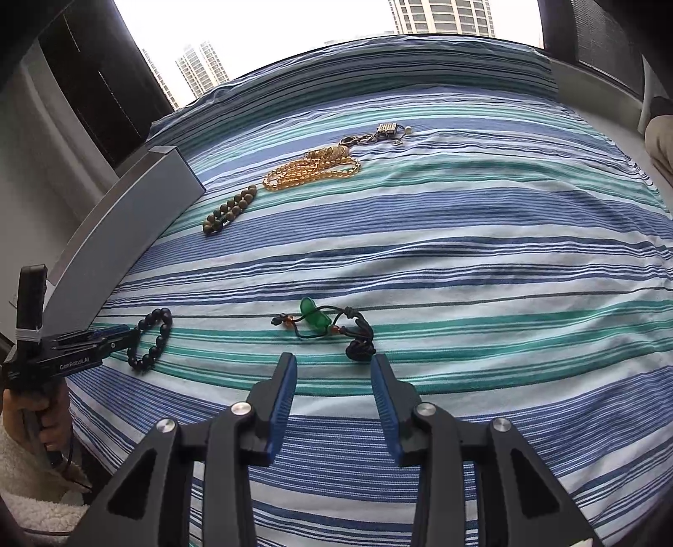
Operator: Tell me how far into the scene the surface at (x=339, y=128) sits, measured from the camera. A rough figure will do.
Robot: 36 cm
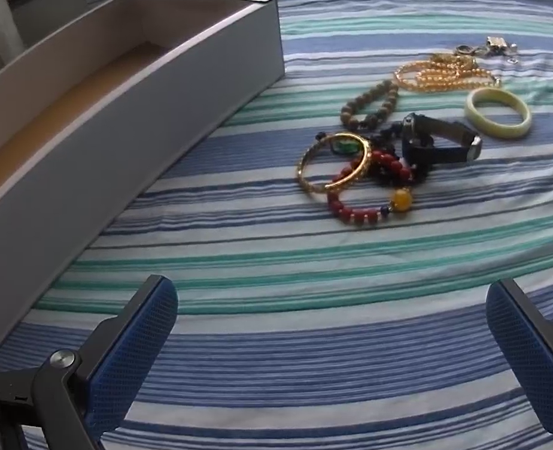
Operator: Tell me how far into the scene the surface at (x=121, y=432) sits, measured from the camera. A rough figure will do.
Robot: 20 cm
